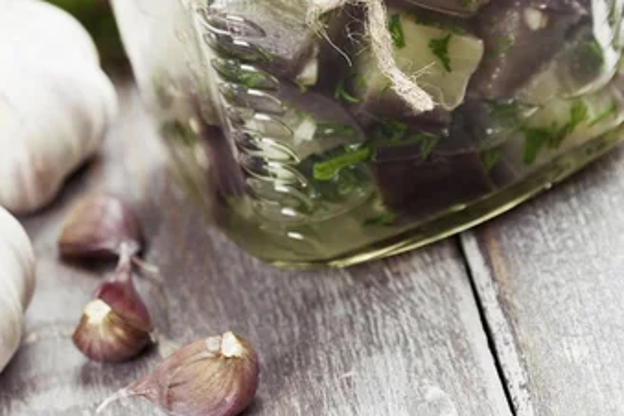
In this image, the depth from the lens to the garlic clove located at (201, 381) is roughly 0.390 meters.
